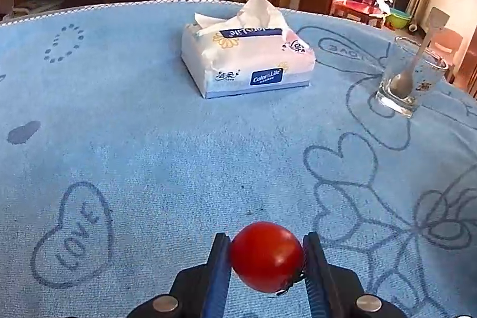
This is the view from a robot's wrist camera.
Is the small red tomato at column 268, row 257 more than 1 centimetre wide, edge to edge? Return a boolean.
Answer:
true
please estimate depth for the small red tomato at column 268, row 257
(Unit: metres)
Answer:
0.112 metres or so.
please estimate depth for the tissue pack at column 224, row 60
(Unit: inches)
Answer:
Around 11.4 inches.
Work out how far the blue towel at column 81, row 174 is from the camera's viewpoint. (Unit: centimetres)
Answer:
I'd estimate 21.3 centimetres.
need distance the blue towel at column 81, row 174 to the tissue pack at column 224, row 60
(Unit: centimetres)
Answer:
~16.3 centimetres
